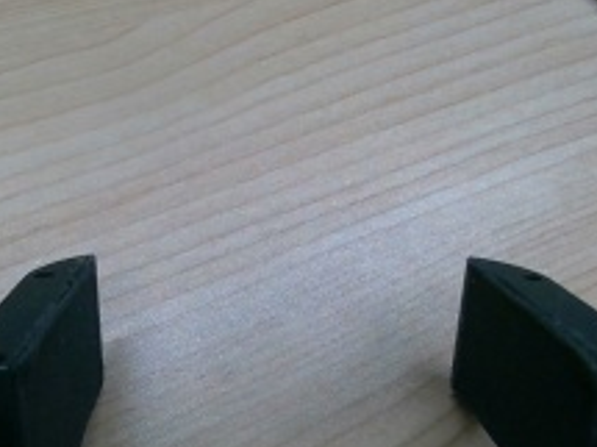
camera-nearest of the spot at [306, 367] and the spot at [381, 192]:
The spot at [306, 367]
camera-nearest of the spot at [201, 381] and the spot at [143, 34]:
The spot at [201, 381]
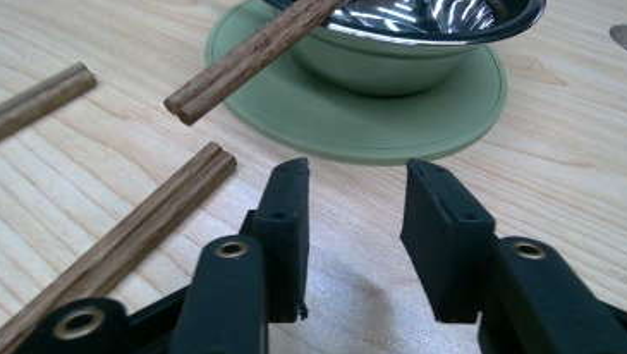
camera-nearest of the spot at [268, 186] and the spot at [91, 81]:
The spot at [268, 186]
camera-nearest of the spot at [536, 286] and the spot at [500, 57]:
The spot at [536, 286]
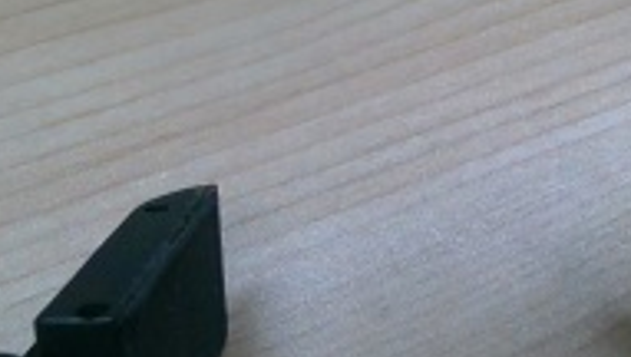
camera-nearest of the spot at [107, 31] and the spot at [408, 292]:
The spot at [408, 292]
